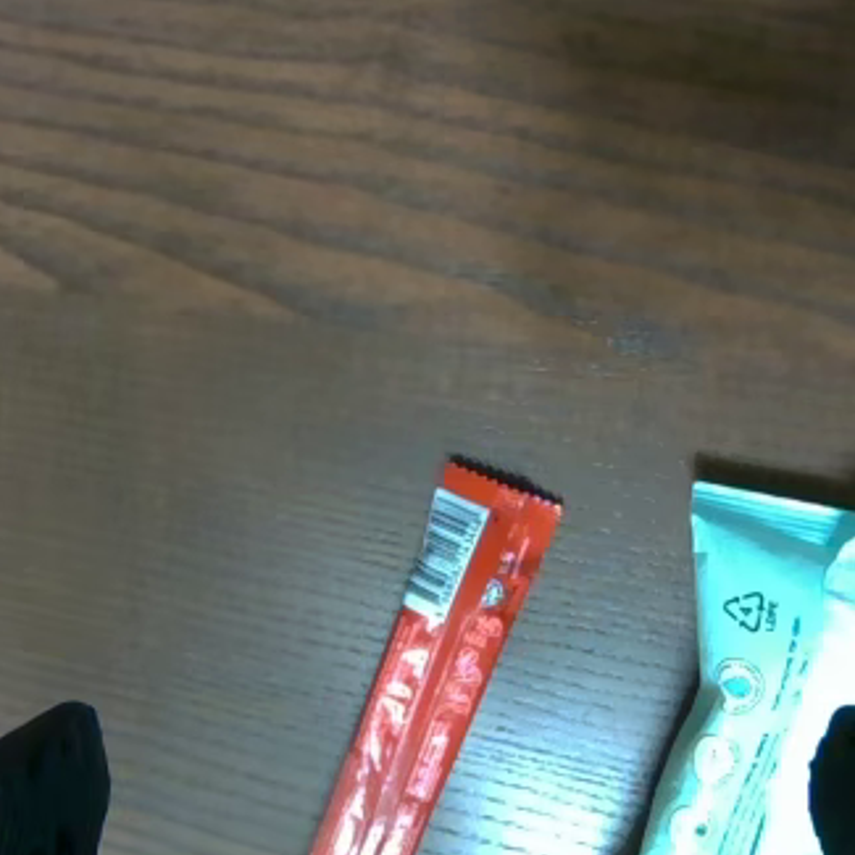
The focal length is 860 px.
Operator: find the forward offset of the red snack bag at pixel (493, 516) from the fingertips along the gripper's pointing direction
In mm, please. No need to be exact.
Robot: roughly 125 millimetres
Operator: How far left or right should I steer the arm to line up with the red snack bag in mm? No need to be exact.
Robot: right: 12 millimetres
